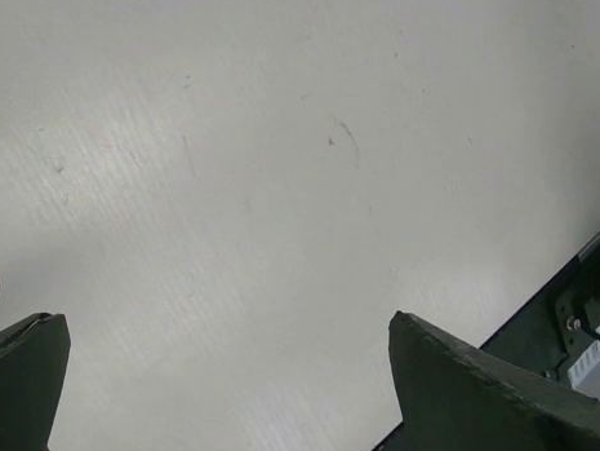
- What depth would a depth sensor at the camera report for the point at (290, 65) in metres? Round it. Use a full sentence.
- The camera is separated from the point at (290, 65) by 0.37 m.
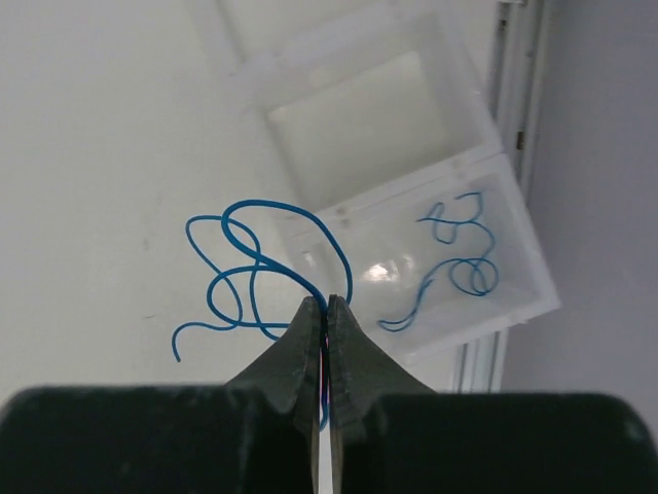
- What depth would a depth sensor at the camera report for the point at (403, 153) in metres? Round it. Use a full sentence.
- The camera is separated from the point at (403, 153) by 0.39 m.
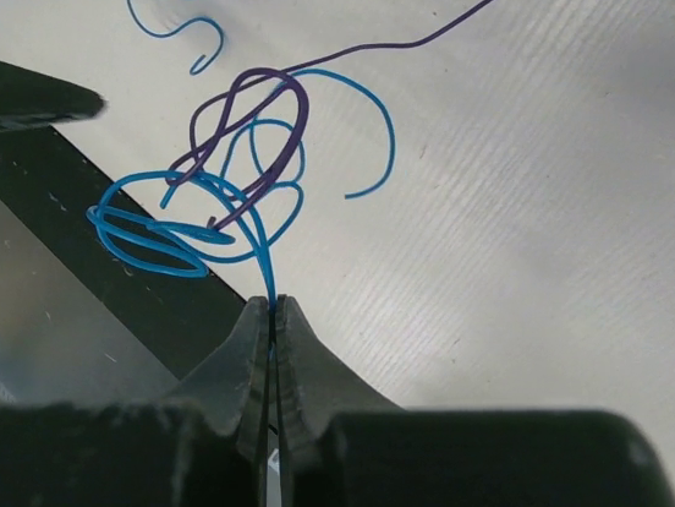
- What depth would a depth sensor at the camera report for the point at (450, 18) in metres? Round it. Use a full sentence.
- The camera is separated from the point at (450, 18) by 0.24 m.
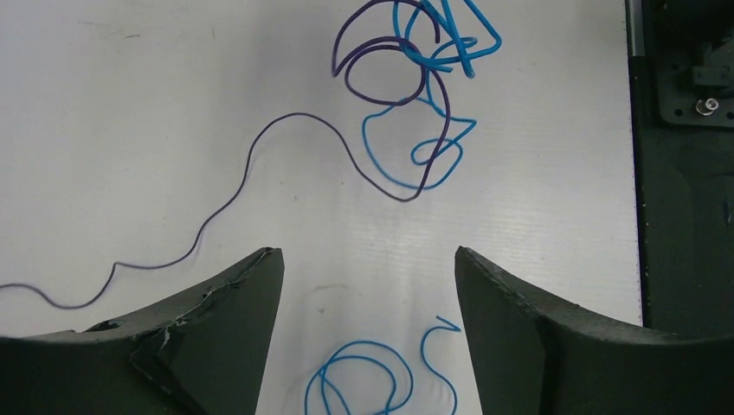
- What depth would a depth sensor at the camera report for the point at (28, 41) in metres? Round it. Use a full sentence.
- The camera is separated from the point at (28, 41) by 0.31 m.
